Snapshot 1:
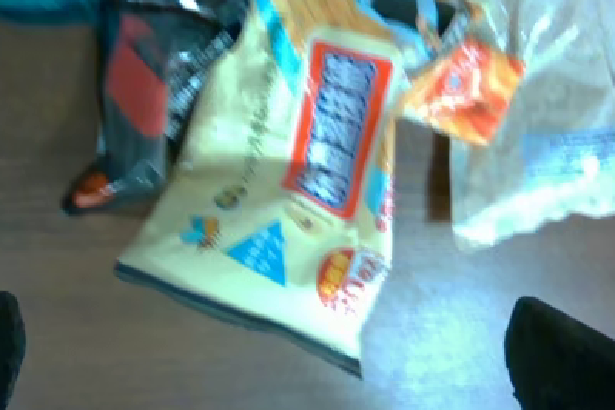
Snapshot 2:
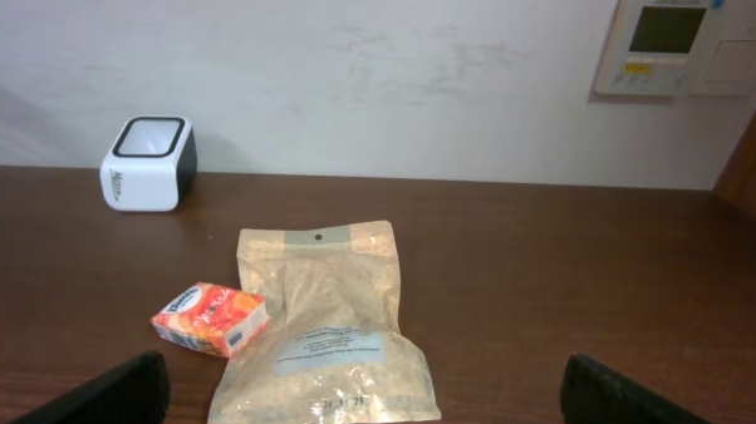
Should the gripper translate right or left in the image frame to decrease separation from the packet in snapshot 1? left
